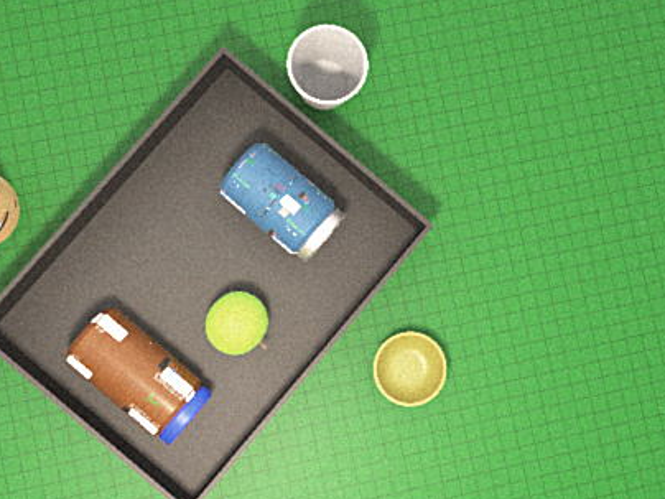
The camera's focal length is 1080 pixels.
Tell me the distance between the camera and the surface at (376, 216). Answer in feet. Approximately 4.1 ft.
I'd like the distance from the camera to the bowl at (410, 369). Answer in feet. Approximately 4.0 ft.
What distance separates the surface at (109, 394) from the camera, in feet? Approximately 3.8 ft.
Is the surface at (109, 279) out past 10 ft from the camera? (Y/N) N.
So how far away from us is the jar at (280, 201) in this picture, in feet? Approximately 3.8 ft.
